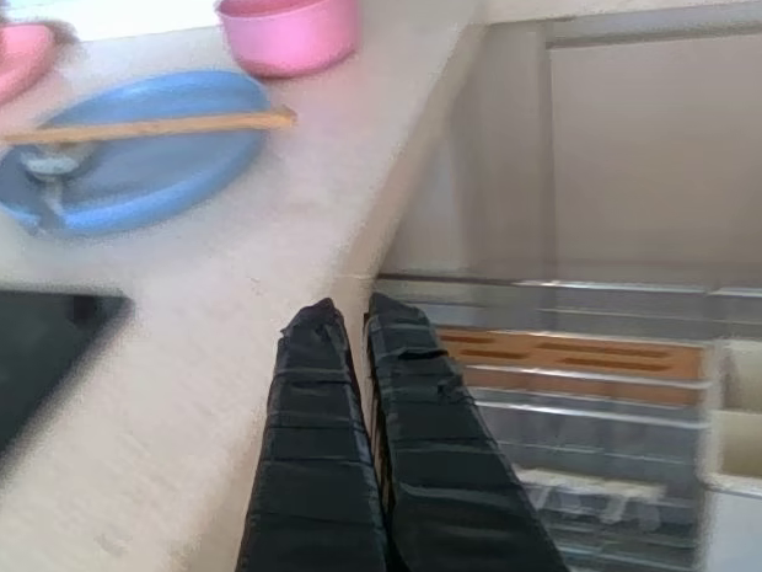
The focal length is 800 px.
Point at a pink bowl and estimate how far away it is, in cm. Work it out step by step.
Pixel: (293, 12)
Endpoints: (225, 35), (358, 10)
Apparent size = sqrt((358 - 225)^2 + (35 - 10)^2) = 135 px
True size ≈ 10.4 cm
Depth = focal length * true size / apparent size = 800 * 10.4 / 135 = 61.6 cm
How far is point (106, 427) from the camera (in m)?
0.360
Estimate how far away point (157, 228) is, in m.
0.493
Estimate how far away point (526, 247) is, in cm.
88.9
